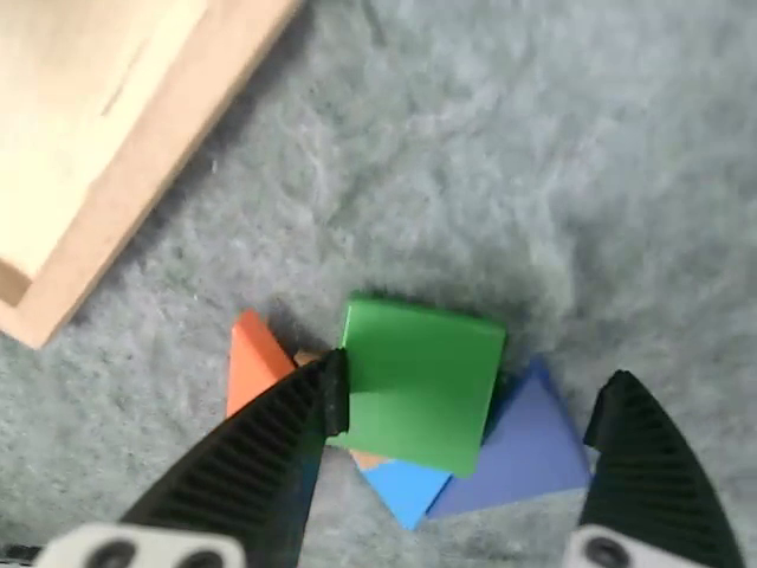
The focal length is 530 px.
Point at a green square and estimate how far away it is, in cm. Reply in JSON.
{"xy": [421, 385], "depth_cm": 12.3}
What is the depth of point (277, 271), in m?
0.122
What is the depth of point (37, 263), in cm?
12.6
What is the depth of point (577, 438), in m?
0.132
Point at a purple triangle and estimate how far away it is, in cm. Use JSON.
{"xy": [526, 457], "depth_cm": 13.3}
